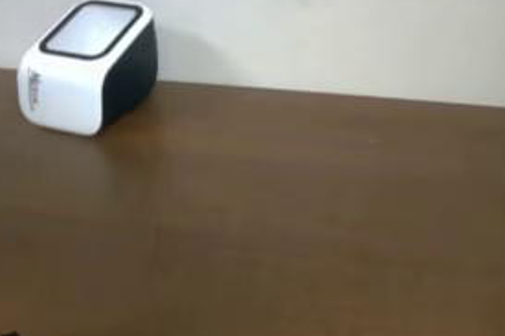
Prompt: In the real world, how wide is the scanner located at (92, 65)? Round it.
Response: 12 centimetres.

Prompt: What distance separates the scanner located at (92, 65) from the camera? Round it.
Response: 52 centimetres.

